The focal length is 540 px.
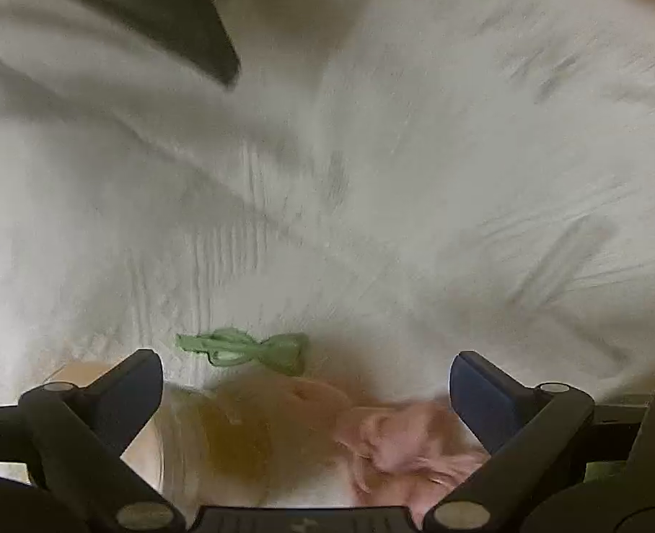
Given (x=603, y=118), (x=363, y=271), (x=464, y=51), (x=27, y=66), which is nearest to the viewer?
(x=603, y=118)

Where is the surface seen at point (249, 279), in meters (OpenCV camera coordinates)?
(-0.042, 0.007, 0.288)

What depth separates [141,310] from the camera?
0.956 feet

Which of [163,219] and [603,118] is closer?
[603,118]

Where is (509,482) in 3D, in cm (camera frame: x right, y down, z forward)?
(2.4, 2.9, 6.5)

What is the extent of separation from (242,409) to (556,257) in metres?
0.168

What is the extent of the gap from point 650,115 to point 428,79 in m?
0.107

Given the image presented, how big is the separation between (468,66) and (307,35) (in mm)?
90

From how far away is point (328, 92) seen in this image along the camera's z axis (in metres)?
0.275

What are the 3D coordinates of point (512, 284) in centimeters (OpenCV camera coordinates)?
(8.6, 0.9, 24.1)

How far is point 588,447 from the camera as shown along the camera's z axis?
0.077 metres

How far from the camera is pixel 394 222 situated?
27.3cm

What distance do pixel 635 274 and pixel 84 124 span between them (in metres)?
0.314

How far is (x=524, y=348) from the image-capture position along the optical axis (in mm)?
234

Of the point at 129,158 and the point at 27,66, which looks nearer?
the point at 129,158

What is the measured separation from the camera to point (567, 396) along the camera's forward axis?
0.090 m

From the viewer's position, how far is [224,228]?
292 millimetres

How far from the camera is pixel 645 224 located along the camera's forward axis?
0.665 ft

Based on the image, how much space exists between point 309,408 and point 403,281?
7.8cm

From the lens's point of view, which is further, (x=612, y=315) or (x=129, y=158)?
(x=129, y=158)

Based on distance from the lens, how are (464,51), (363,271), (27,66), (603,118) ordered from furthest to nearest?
(27,66)
(363,271)
(464,51)
(603,118)

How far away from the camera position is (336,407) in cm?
25.2

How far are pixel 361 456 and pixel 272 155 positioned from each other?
16.6 cm
